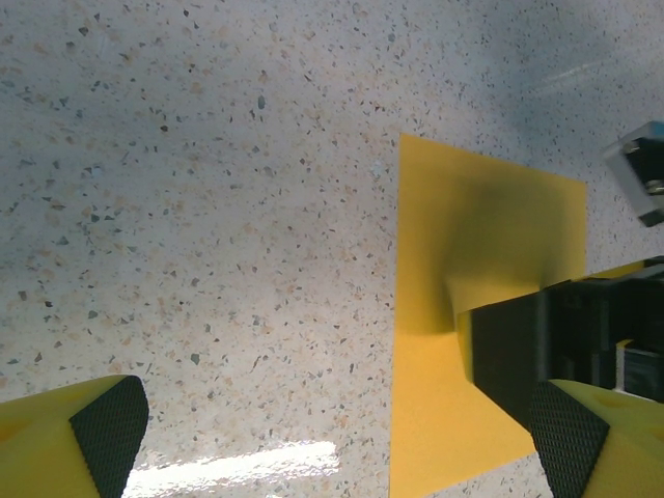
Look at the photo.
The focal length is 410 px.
depth of the point at (x=229, y=56)
(1) 16 cm (2) 25 cm
1
Estimate depth: the point at (x=172, y=75).
(1) 3 cm (2) 6 cm (3) 9 cm (4) 15 cm
4
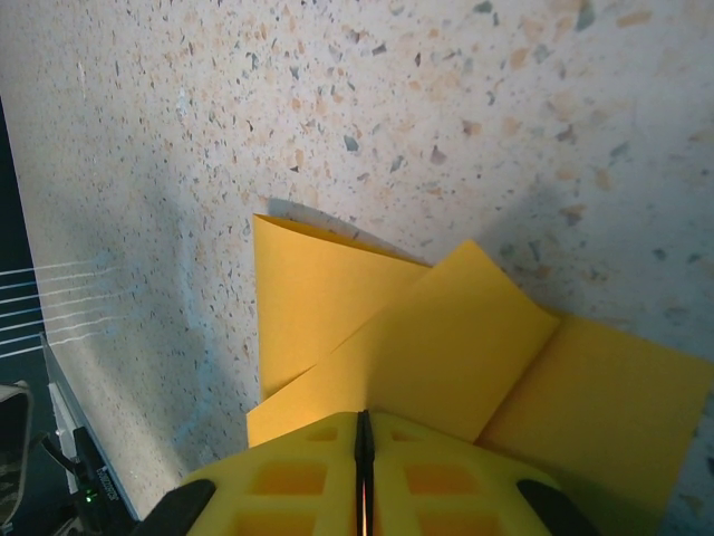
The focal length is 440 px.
depth of the point at (x=331, y=49)
(1) 9 cm (2) 5 cm
1
Estimate depth: the point at (x=238, y=404).
(1) 9 cm (2) 15 cm (3) 25 cm
2
